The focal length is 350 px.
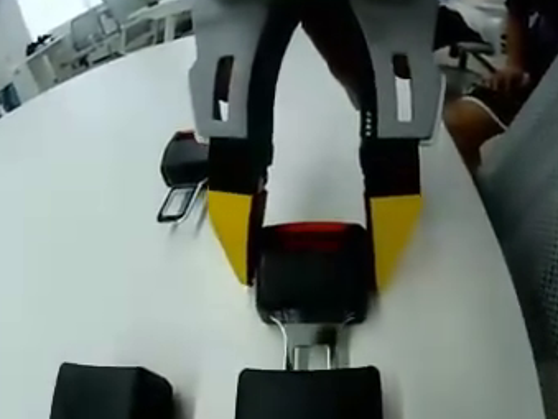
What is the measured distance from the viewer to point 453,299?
0.490 ft

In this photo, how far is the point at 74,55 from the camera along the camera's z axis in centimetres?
320.1

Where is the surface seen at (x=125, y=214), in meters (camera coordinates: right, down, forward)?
(-0.107, -0.001, 0.231)

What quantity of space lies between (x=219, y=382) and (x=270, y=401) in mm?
49

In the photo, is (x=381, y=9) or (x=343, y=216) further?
(x=343, y=216)

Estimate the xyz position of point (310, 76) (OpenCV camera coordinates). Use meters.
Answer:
(0.030, -0.140, 0.345)

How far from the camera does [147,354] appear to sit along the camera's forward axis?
152mm

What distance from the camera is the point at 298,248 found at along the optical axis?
0.157m

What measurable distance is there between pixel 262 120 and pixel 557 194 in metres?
0.167

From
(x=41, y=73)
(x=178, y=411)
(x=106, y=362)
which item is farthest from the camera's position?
(x=41, y=73)

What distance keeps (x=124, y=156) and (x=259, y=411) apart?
0.849ft

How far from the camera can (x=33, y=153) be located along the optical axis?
363 millimetres

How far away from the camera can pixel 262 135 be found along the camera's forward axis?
0.157m

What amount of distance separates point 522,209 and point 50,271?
0.316m

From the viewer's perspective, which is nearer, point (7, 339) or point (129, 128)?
point (7, 339)

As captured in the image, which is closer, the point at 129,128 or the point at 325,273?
the point at 325,273

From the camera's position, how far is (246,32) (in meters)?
0.136

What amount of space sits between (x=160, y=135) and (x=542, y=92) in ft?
0.980

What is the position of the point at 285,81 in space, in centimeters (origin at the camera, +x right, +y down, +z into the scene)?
(0.5, -13.2, 34.2)

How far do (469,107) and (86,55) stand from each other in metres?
3.943

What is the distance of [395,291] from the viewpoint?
0.158 metres

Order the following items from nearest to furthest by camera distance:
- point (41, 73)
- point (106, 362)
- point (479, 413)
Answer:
point (479, 413), point (106, 362), point (41, 73)

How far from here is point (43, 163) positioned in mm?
331
